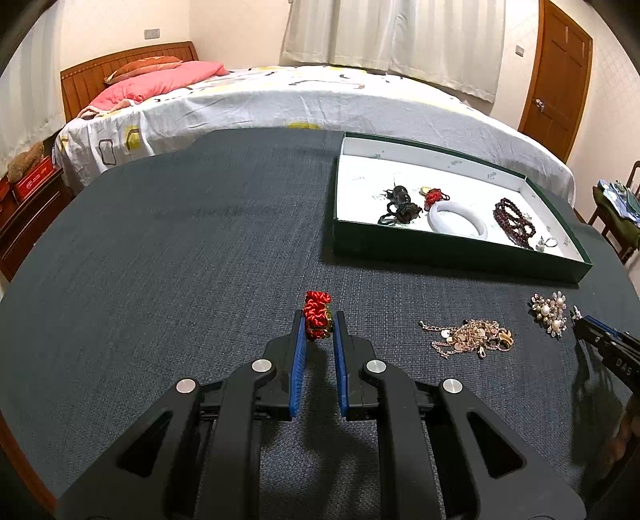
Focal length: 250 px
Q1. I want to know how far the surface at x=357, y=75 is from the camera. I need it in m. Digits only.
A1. 1.026

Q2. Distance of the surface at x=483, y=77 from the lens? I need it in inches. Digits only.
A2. 46.1

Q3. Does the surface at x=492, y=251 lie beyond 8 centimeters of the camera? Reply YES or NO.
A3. YES.

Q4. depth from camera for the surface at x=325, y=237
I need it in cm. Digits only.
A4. 20.8

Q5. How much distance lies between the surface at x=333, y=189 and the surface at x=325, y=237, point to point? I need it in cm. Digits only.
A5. 8.0

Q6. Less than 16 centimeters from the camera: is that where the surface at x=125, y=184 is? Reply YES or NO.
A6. NO.

